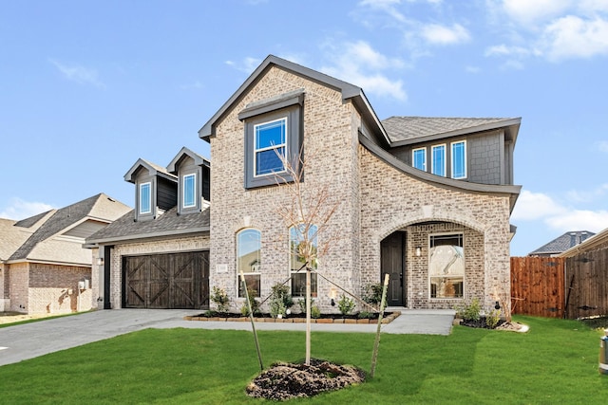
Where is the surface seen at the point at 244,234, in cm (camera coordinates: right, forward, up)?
(-195, 1502, -106)

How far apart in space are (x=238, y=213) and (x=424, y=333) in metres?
7.58

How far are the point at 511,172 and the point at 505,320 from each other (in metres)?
6.97

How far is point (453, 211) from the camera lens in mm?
12594

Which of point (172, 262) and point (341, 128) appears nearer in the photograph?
point (341, 128)

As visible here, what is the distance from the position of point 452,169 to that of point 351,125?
4.23 metres

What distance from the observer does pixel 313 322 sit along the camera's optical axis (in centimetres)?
1219

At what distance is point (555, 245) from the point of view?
154ft

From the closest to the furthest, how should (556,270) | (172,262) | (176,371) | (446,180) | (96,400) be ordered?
(96,400)
(176,371)
(446,180)
(556,270)
(172,262)

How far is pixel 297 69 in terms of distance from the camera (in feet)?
47.1

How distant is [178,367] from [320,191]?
7073mm

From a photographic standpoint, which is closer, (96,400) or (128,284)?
(96,400)

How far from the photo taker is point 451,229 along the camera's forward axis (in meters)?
14.8

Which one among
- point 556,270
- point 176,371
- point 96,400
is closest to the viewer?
point 96,400

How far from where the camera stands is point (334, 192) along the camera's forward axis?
13273 mm

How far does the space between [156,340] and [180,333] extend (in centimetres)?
79

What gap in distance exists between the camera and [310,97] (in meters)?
14.2

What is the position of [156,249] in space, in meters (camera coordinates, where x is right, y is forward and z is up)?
(-5.91, 18.25, -1.90)

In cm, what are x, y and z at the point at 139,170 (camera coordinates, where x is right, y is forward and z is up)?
(-724, 2003, 142)

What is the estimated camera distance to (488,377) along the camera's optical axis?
21.1 ft

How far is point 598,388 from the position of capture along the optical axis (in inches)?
235

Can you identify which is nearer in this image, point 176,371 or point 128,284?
point 176,371

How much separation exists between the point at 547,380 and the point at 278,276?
8767mm
